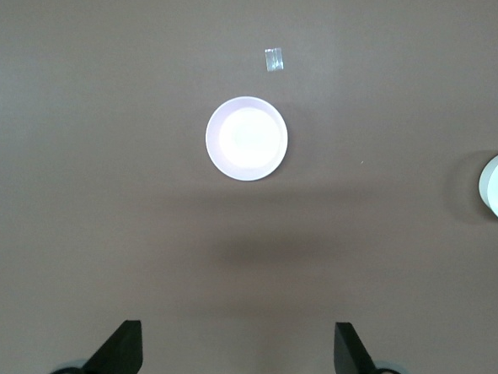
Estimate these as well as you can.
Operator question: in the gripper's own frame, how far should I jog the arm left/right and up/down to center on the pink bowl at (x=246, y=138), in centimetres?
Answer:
The in-plane displacement from the gripper axis to the pink bowl at (x=246, y=138) amounts to 1.2 centimetres to the left and 13.4 centimetres up.
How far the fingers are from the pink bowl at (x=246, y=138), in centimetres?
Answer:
Right now, the pink bowl at (x=246, y=138) is 38.4 centimetres from the gripper tips.
